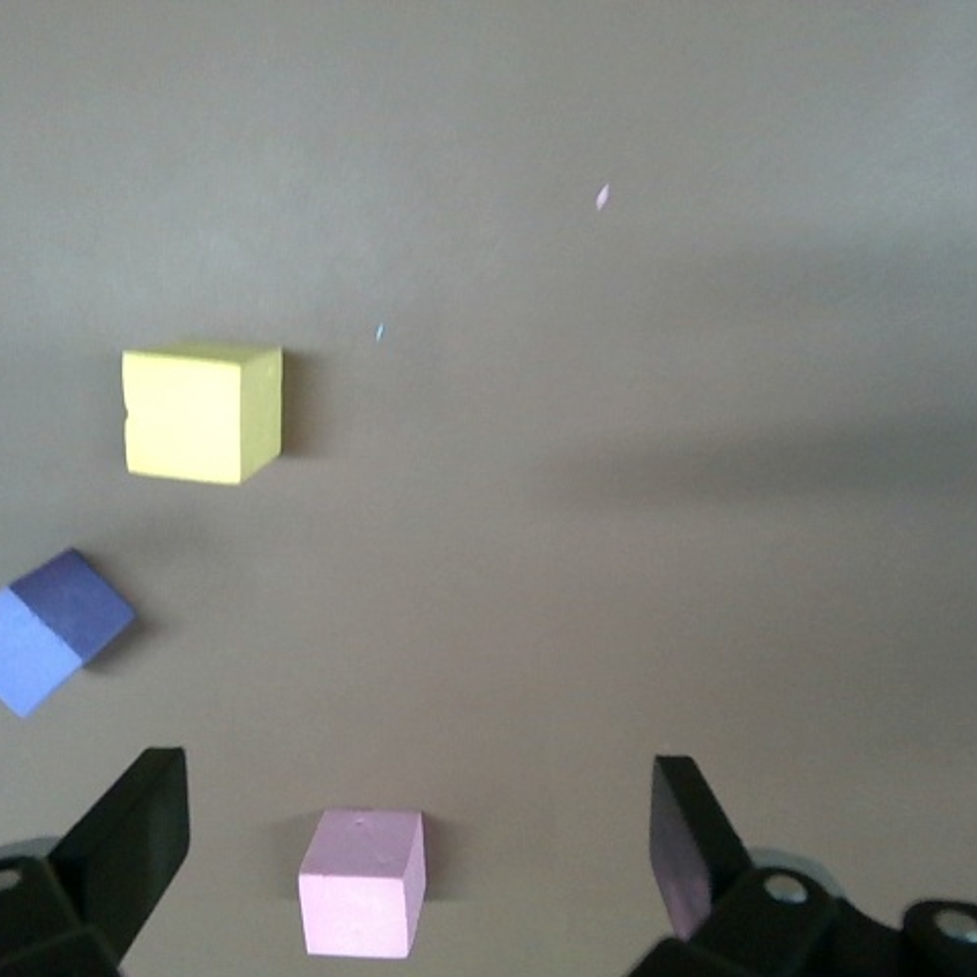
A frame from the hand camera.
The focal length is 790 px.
* **the purple cube at (37, 631) offset from the jaw tips along pointing direction (centimeters):** 26
* **the purple cube at (37, 631) offset from gripper (L/R) (centimeters):** left: 23
